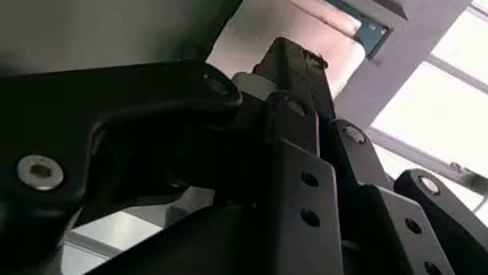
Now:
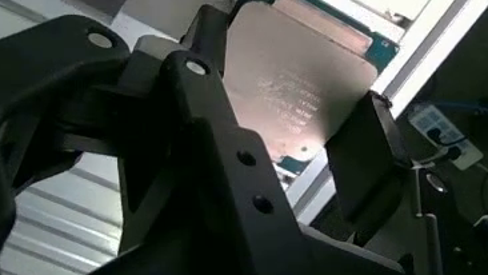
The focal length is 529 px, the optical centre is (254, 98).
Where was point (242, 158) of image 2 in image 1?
on the gripper
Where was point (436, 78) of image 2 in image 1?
hidden
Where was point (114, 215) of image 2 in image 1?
out of view
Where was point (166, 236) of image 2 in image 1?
on the gripper
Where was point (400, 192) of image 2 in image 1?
on the gripper
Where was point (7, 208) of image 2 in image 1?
on the gripper
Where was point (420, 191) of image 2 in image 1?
on the gripper
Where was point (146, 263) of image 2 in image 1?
on the gripper
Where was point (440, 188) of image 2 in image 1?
on the gripper
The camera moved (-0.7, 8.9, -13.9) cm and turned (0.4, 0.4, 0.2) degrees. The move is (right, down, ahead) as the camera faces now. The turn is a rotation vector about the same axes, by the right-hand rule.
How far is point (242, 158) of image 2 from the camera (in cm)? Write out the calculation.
Same point in image 1: it moves with the camera, so can't triangulate
Depth ~ 8.7 cm
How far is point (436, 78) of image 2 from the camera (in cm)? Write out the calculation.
Same point in image 1: hidden, so can't triangulate
Depth ~ 127.3 cm
